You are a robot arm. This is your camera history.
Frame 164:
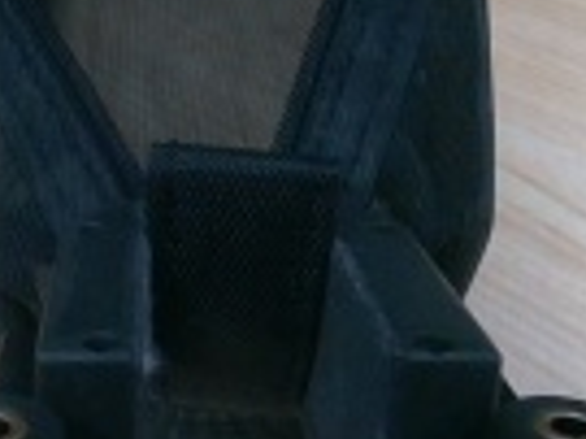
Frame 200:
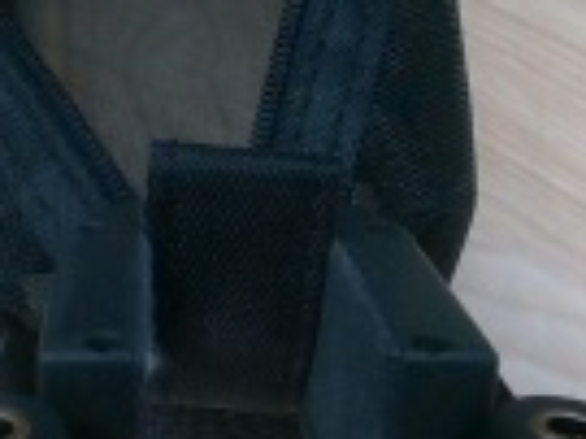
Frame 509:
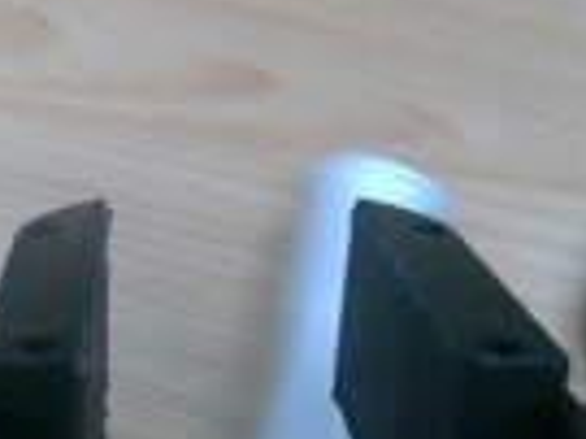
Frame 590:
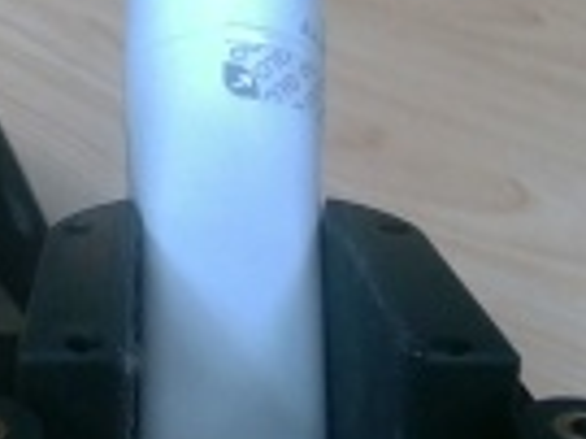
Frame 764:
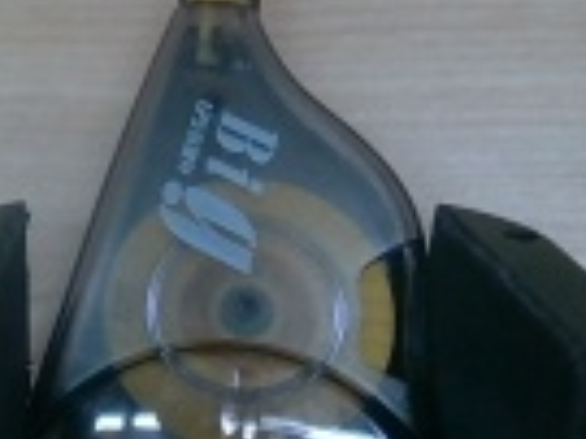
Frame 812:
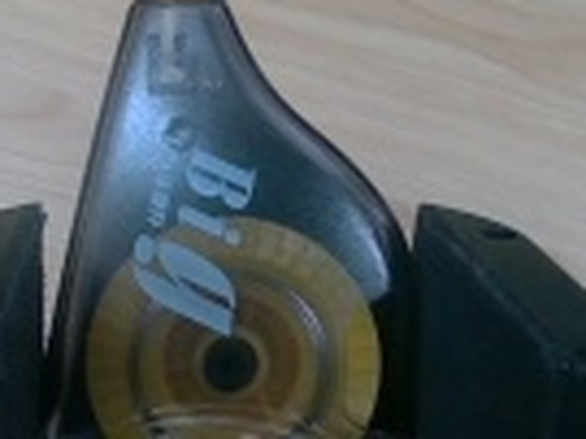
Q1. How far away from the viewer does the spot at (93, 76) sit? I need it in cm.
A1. 24.4

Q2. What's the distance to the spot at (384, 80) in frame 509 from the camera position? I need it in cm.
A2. 20.8

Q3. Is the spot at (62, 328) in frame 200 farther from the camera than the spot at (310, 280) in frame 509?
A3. no

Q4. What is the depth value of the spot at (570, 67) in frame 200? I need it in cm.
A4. 21.2

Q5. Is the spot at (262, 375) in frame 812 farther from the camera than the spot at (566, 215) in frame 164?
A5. no

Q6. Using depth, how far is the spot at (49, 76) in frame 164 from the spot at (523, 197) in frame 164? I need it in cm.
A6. 11.1

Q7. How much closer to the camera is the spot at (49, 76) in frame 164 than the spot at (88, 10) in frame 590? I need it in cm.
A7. 18.2

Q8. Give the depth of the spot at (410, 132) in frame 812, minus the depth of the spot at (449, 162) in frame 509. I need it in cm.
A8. 3.9

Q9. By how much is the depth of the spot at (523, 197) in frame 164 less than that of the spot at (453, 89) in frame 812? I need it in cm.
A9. 4.8

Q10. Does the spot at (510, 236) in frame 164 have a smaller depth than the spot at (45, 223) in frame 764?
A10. no

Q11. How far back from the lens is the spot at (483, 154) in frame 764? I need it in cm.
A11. 12.5

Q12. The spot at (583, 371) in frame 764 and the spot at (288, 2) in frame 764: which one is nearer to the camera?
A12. spot at (583, 371) in frame 764

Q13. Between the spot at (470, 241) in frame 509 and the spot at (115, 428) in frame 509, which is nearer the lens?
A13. spot at (115, 428) in frame 509

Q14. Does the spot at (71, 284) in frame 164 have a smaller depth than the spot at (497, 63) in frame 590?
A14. yes

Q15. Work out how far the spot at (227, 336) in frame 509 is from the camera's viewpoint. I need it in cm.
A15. 17.4

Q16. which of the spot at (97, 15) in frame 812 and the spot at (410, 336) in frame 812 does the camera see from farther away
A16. spot at (97, 15) in frame 812

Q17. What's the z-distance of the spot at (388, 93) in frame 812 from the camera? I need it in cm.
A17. 24.4

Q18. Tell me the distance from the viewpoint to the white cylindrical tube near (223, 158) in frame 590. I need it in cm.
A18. 10.2

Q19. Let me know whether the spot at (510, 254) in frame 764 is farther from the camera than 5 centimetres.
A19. yes

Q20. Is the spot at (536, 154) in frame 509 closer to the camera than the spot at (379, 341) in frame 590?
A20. no

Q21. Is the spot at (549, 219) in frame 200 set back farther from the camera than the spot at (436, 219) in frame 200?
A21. yes

